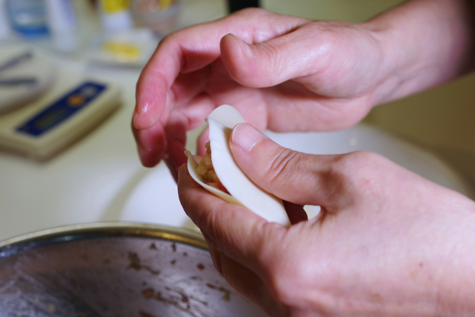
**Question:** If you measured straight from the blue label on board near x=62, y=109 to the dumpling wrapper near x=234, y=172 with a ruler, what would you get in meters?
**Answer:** It's about 0.318 meters.

